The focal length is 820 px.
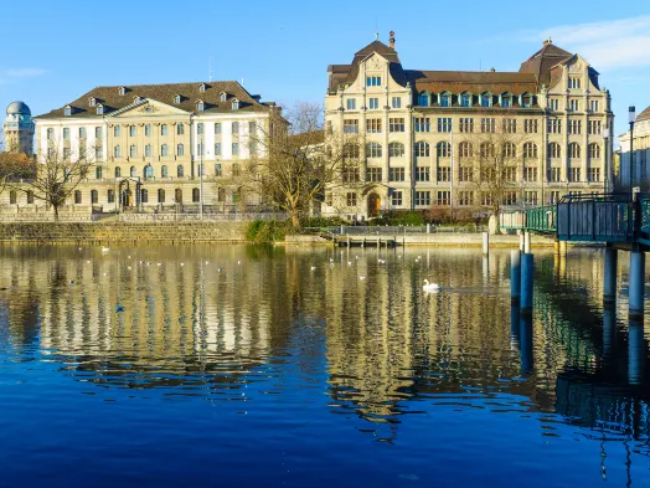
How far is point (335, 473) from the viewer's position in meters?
14.3

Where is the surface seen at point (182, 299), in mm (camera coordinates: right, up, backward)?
(-6743, -2651, -39038)

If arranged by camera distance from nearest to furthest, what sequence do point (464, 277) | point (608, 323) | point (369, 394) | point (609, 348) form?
point (369, 394) < point (609, 348) < point (608, 323) < point (464, 277)

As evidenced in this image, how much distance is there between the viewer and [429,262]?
6215 cm

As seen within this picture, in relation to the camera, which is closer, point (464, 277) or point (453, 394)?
point (453, 394)

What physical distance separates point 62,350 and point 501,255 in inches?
2112

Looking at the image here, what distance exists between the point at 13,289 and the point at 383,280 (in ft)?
67.9

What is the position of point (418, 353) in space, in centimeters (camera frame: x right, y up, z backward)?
(286, -333, -2519)

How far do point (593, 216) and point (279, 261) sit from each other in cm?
3607

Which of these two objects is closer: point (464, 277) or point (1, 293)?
point (1, 293)

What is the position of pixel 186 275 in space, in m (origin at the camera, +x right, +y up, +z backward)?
(-8.83, -1.98, -52.51)

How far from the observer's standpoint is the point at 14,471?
14.4 m

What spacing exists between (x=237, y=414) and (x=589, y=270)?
43820 millimetres

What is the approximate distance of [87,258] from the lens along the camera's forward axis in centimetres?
6891

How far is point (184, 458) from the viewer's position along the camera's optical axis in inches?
594

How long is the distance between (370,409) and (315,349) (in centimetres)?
748

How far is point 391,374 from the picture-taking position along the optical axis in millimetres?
22161

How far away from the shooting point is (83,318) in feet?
107

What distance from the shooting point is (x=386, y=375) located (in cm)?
2199

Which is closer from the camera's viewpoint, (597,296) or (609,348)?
(609,348)

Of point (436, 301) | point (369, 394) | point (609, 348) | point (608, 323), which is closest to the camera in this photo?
point (369, 394)

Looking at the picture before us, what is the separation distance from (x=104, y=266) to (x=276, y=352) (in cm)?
3755

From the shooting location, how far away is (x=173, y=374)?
72.5 ft
